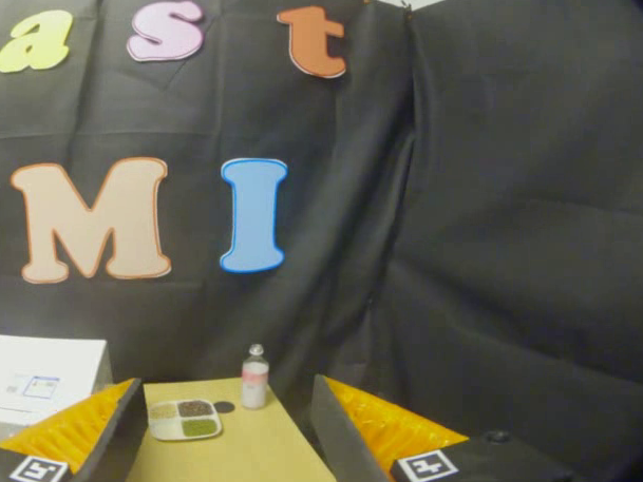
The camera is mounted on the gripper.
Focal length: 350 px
Work out how far the divided tray at (x=183, y=418) is from the camera's viewpoint. [centimeters]
60.0
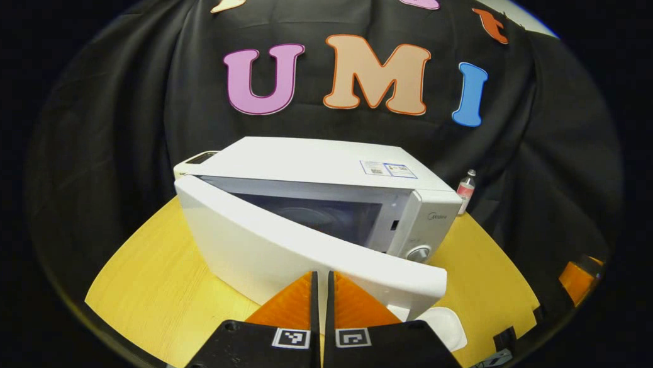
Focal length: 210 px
Work out how far the white microwave at (x=324, y=166) is from the camera's viewpoint. [centimeters]
29.4
